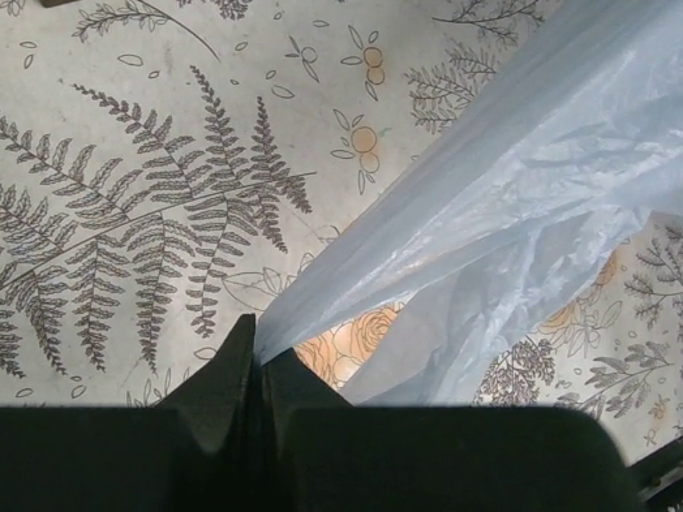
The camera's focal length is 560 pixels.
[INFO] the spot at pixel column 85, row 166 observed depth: 181 millimeters.
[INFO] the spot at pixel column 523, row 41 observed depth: 291 millimeters.
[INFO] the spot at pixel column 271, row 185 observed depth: 217 millimeters.
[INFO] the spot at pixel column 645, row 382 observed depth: 334 millimeters.
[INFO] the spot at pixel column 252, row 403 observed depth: 93 millimeters.
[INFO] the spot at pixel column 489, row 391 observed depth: 273 millimeters.
